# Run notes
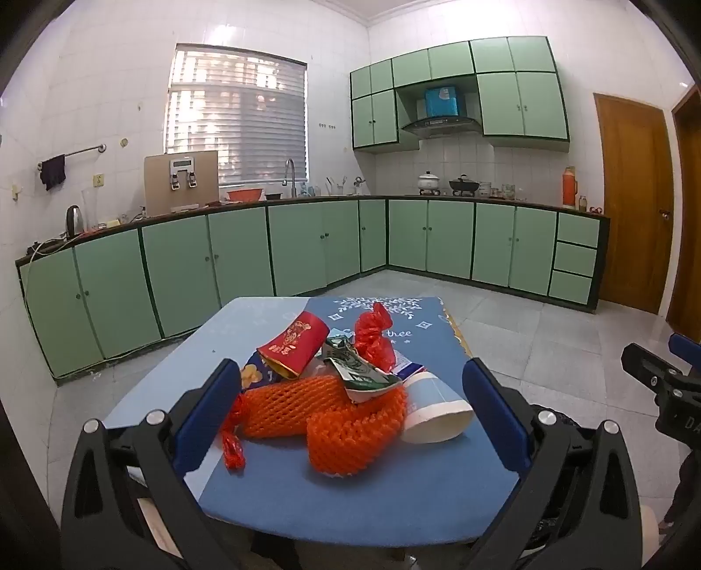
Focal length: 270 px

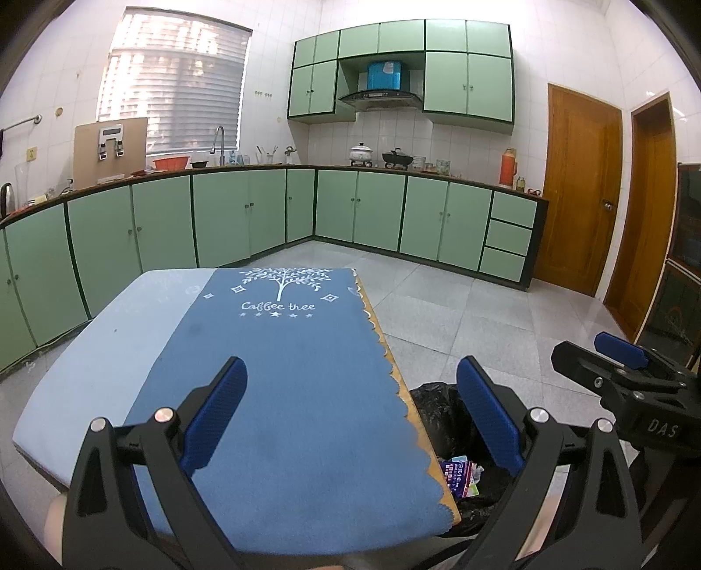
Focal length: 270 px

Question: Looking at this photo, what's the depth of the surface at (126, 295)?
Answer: The surface at (126, 295) sits about 0.44 m away.

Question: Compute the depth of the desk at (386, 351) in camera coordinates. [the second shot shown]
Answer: 0.39 m from the camera.

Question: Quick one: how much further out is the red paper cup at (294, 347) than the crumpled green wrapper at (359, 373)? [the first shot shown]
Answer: Depth difference is 0.05 m.

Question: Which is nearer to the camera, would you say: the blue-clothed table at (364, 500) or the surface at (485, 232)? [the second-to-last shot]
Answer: The blue-clothed table at (364, 500).

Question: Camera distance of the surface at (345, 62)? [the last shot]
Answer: Maybe 2.12 m.

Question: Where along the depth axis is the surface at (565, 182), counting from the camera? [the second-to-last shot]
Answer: Depth: 1.56 m.

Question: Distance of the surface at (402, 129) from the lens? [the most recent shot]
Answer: Approximately 2.46 m.

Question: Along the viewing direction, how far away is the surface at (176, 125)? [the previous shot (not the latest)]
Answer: Close to 1.49 m.

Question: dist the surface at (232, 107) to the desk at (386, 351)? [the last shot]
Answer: Somewhere around 2.67 m.

